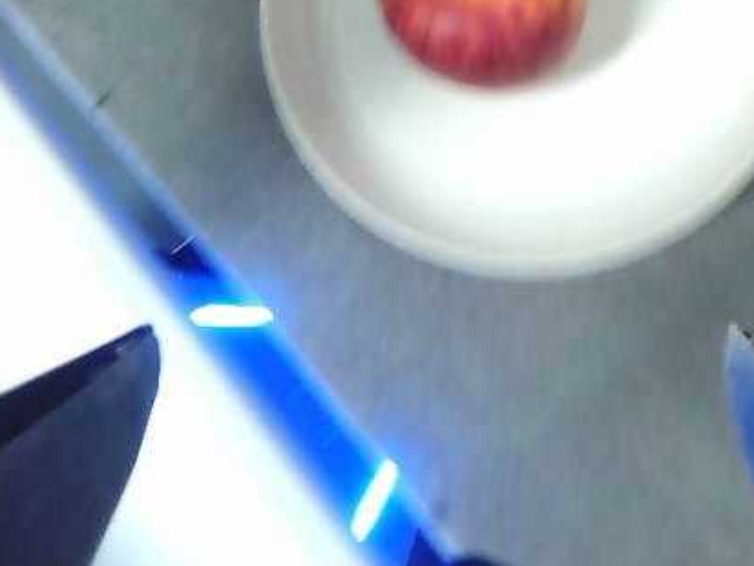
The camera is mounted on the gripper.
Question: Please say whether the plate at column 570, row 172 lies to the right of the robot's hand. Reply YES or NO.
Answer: YES.

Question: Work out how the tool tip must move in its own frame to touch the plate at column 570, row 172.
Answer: Right 1.6 in, down 1.3 in, forward 6.9 in.

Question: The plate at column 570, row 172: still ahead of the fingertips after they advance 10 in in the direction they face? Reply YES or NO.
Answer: NO.

